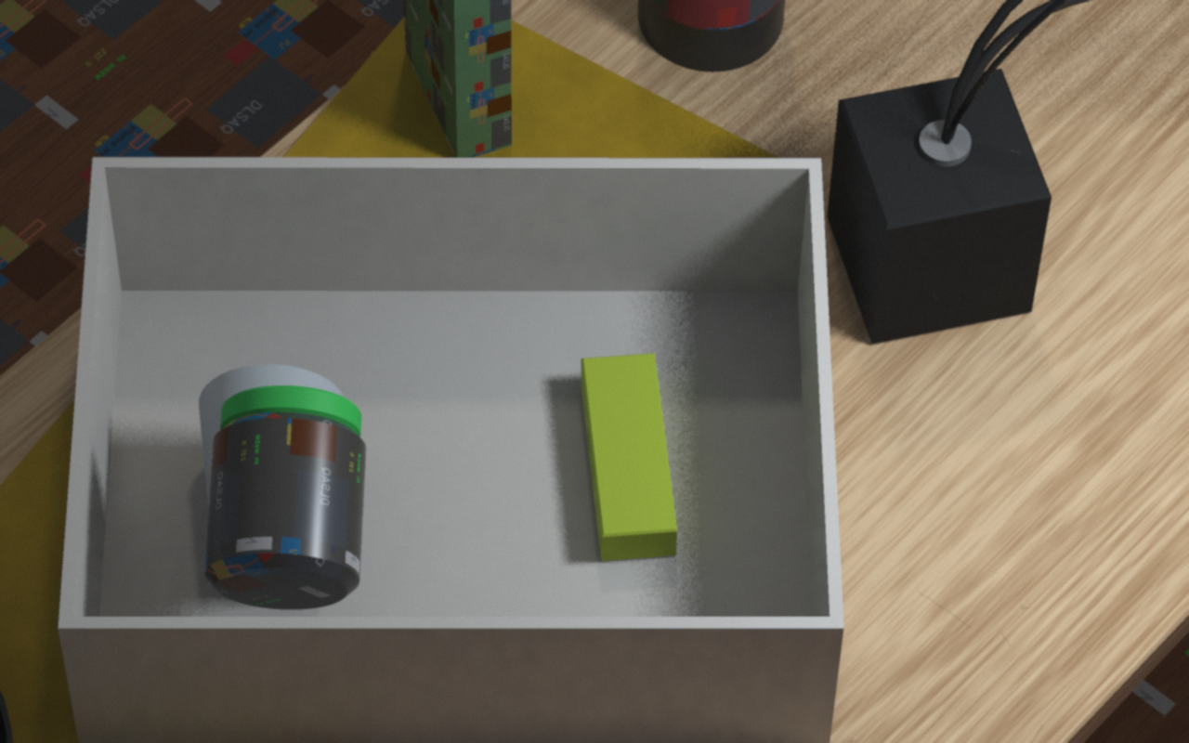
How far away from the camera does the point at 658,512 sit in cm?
229.0

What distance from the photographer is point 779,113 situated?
2485 millimetres

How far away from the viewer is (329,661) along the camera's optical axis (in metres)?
2.17

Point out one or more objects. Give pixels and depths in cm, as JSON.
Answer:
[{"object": "jar", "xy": [286, 499], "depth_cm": 215.4}]

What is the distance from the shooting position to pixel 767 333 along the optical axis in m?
2.39

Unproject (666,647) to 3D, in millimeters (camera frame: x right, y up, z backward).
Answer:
(37, -142, -2161)

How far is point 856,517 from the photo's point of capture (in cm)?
232.7

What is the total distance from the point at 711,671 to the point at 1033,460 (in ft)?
0.89

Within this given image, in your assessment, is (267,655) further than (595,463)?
No

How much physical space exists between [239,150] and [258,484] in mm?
1449

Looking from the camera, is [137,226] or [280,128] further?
[280,128]

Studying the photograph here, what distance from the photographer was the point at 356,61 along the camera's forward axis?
363.7cm

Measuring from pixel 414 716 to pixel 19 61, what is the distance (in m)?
1.54

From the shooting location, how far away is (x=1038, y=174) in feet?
7.61

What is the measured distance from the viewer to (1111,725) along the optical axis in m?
3.28

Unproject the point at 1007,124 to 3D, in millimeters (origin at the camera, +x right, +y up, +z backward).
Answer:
(229, 137, -2339)

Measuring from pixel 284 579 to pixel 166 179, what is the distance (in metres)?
0.27
